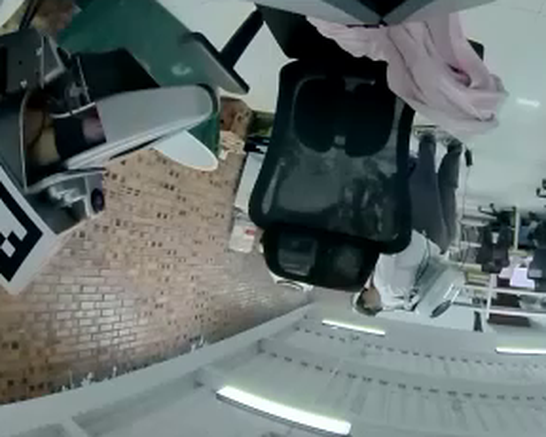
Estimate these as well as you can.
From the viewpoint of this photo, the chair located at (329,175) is 0.83m away.
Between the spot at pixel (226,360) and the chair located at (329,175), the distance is 3.85m.
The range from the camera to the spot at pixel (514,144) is 1.63m.
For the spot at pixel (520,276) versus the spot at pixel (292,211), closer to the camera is the spot at pixel (292,211).
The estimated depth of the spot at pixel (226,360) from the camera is 3.99m.
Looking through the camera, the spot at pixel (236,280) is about 3.90m away.
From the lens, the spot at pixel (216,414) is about 2.86m away.
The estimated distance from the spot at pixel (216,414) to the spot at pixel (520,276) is 4.82m.
